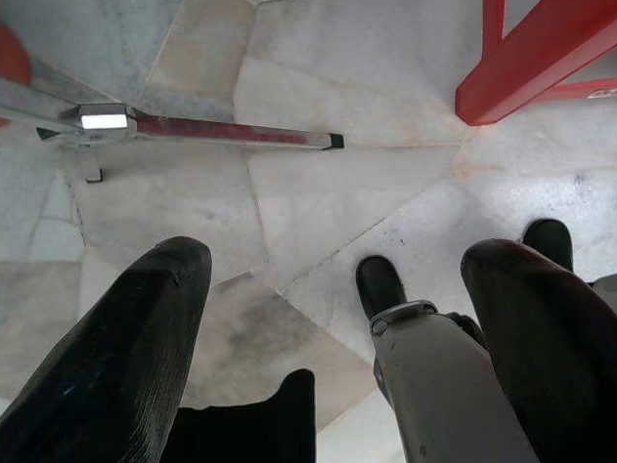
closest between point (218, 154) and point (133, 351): point (133, 351)
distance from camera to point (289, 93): 63.6 cm
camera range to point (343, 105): 63.0 cm
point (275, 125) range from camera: 64.2 cm
